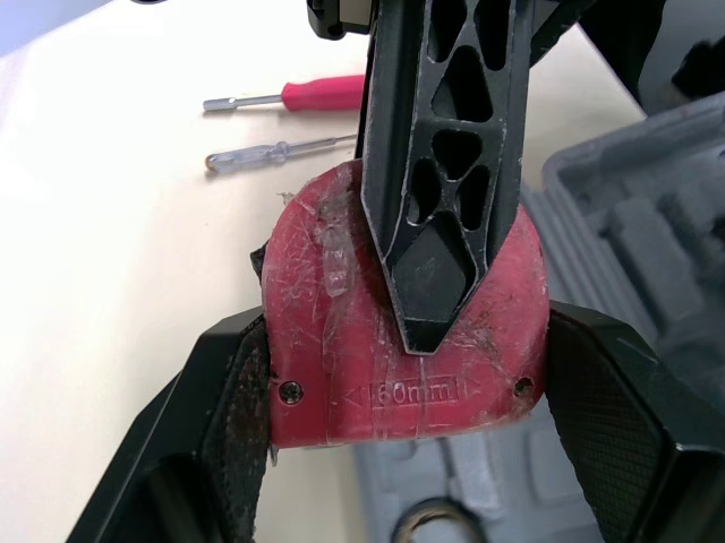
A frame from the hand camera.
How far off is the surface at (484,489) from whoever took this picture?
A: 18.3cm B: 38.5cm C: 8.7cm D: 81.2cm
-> A
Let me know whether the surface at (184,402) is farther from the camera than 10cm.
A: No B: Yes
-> A
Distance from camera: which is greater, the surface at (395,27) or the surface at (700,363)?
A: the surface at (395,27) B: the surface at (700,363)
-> B
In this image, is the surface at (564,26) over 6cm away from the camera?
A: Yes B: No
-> A
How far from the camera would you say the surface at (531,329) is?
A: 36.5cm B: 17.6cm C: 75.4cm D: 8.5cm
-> D
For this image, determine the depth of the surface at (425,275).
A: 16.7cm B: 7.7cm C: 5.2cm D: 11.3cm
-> B
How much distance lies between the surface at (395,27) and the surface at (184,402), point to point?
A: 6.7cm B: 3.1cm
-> A
